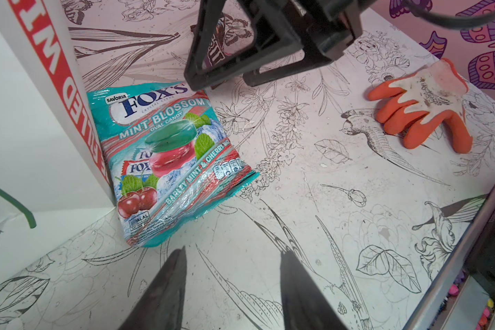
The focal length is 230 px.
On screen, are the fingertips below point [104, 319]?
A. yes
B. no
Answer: B
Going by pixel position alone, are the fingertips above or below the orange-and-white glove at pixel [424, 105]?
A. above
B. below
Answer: B
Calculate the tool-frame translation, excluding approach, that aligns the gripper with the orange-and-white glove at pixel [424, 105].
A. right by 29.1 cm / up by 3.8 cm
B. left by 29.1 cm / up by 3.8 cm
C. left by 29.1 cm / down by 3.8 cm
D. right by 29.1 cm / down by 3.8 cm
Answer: D
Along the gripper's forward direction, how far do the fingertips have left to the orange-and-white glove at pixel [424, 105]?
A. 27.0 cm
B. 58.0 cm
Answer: A
